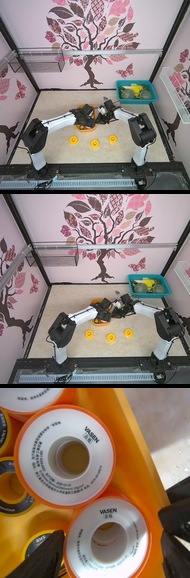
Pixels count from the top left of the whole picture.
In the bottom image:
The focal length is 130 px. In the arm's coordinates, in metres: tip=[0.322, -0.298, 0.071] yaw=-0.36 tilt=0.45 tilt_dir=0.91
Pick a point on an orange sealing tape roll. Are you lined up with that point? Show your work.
Orange sealing tape roll: pixel (107, 556)
Spot straight below the gripper: (106, 524)
Offset right in the image ~ -0.001 m
Offset up in the image ~ -0.017 m
Image right, in the arm's axes = (cos(yaw), sin(yaw)) = (cos(-0.36), sin(-0.36)) = (0.936, -0.352)
Image up, in the arm's axes = (-sin(yaw), cos(yaw)) = (0.352, 0.936)
Move = offset right * image right + offset up * image up = -0.001 * (0.936, -0.352) + (-0.017) * (0.352, 0.936) = (-0.007, -0.016) m
New position = tip + move = (0.322, -0.298) + (-0.007, -0.016) = (0.315, -0.314) m
Length of the move = sqrt((-0.007)**2 + (-0.016)**2) = 0.017 m
Lined up (within 0.02 m)? 0.017 < 0.02, so yes
